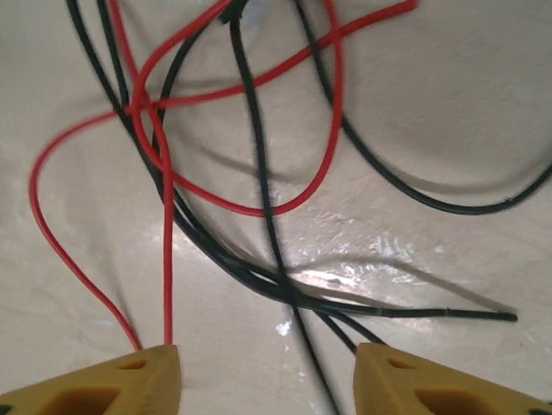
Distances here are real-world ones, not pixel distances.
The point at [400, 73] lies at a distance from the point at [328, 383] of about 13.5 cm.
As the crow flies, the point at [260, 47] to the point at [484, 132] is 8.4 cm.
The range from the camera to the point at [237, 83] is 15.3 cm.
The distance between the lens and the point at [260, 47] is 14.7 cm.
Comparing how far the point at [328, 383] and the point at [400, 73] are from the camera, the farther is the point at [328, 383].
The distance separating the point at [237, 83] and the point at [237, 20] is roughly 2.1 cm.
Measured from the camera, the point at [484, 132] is 13.8 cm away.
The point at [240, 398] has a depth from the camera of 19.7 cm.
